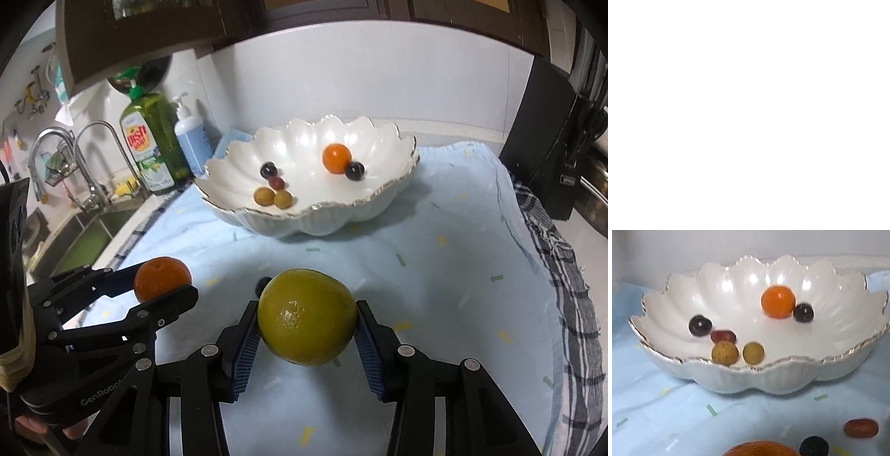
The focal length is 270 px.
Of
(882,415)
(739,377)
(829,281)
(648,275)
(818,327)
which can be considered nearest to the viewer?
(739,377)

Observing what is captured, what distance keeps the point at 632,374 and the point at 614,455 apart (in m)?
0.12

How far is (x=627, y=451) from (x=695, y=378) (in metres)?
0.09

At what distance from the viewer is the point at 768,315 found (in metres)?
0.36

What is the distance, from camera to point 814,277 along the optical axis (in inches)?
14.95

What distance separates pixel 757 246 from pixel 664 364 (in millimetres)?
284

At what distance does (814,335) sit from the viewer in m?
0.32

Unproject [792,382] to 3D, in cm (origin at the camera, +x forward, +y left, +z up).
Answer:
(20.1, -3.2, -3.0)

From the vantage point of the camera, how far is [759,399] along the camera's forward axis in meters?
0.24

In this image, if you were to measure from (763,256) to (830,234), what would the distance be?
0.13m

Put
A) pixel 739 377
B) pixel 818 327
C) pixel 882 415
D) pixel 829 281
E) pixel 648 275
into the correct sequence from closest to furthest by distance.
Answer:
1. pixel 739 377
2. pixel 882 415
3. pixel 818 327
4. pixel 829 281
5. pixel 648 275

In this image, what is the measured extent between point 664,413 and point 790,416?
11.8 centimetres

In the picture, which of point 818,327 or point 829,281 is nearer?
point 818,327

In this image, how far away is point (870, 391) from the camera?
0.24 metres

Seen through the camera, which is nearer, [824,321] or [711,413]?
[711,413]

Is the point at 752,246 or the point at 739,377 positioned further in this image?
the point at 752,246

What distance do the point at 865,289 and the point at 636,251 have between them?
33.2 cm

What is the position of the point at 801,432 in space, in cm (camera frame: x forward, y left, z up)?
(20.7, -4.2, -7.3)

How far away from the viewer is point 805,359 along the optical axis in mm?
176

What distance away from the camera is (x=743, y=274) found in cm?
40.6

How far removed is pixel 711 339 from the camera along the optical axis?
0.33m

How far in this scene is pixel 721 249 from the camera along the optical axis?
1.339 feet

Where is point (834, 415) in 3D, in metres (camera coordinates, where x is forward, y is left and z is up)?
(0.219, -0.074, -0.063)
